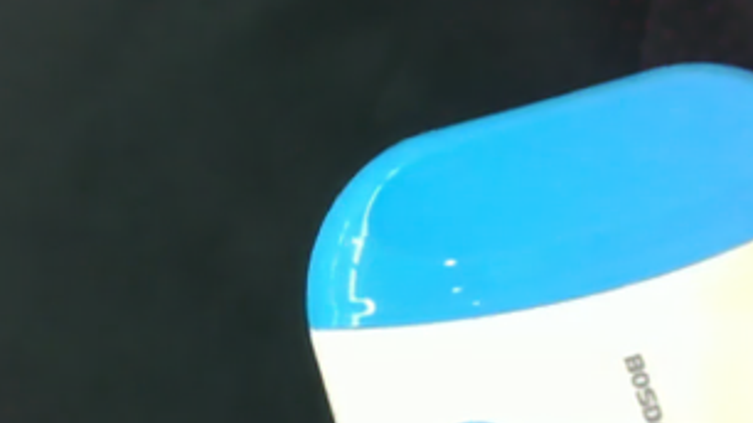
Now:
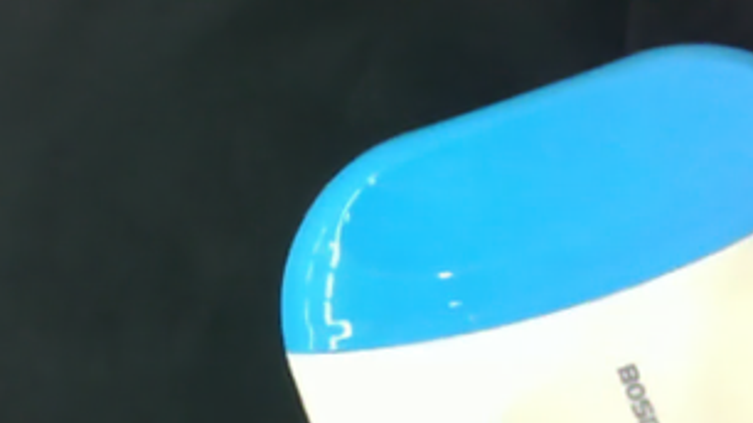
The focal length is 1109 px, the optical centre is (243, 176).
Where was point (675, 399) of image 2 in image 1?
[676, 390]
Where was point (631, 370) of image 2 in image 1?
[636, 359]
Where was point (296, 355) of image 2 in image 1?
[319, 331]
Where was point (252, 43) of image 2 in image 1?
[291, 40]
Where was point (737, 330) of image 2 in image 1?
[737, 328]
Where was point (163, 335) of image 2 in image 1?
[192, 309]
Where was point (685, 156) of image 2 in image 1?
[694, 164]
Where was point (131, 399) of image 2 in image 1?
[158, 368]
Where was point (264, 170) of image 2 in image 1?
[296, 159]
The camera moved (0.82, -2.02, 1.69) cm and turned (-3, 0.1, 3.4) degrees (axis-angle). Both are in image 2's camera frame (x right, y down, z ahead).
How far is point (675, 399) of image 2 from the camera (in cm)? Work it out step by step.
In image 1: (676, 390)
Lens distortion: small
Corrected for the turn = (676, 390) rotated by (3, -0.1, -3.4) degrees = (680, 305)
Disparity in y = 305 - 399 = -94 px
Pixels from centre = 305 - 176 = 129 px
Depth = (focal length · move down - pixels from centre · move ahead) / disparity = (1109 · (-2.02) - 129 · 1.69) / (-94) = (-2240.18 - 218.01) / (-94) = -2458.19 / (-94) = 26.2 cm
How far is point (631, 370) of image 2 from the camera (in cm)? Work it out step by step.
In image 1: (636, 359)
Lens distortion: small
Corrected for the turn = (636, 359) rotated by (3, -0.1, -3.4) degrees = (640, 276)
Disparity in y = 276 - 370 = -94 px
Pixels from centre = 276 - 176 = 100 px
Depth = (focal length · move down - pixels from centre · move ahead) / disparity = (1109 · (-2.02) - 100 · 1.69) / (-94) = (-2240.18 - 169) / (-94) = -2409.18 / (-94) = 25.6 cm
